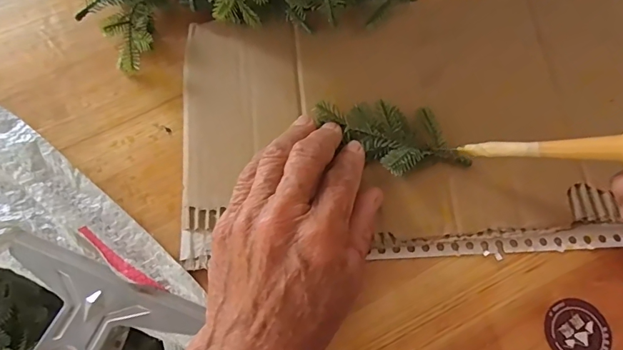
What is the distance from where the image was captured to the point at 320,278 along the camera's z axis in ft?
0.63

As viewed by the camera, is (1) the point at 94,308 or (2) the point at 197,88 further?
(2) the point at 197,88

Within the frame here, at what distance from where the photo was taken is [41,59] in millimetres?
299

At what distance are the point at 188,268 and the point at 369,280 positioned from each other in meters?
0.10

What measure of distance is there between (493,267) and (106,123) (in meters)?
0.26

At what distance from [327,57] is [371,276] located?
14.3 centimetres

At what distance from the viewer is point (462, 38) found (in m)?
0.29

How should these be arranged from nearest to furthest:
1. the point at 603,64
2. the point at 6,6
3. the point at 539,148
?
the point at 539,148 → the point at 603,64 → the point at 6,6

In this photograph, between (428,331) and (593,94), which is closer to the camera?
(428,331)

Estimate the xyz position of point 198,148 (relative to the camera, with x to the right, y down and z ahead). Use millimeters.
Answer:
(-70, -17, 264)

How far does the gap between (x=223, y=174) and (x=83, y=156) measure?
0.310ft

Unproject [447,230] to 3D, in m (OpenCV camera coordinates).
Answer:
(0.079, 0.032, 0.246)

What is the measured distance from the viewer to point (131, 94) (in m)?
0.29

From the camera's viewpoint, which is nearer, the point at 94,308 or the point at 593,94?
the point at 94,308

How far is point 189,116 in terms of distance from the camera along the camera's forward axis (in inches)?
10.76

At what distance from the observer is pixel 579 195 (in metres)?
0.25

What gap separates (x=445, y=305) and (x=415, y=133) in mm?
102

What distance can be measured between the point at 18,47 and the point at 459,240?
0.33 metres

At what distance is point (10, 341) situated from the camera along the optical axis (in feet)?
1.01

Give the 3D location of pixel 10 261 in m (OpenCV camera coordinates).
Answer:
(-0.175, 0.050, 0.247)

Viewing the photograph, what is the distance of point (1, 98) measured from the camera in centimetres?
28.9

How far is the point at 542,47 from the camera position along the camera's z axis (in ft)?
0.93

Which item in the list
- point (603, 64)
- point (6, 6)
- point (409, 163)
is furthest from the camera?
point (6, 6)
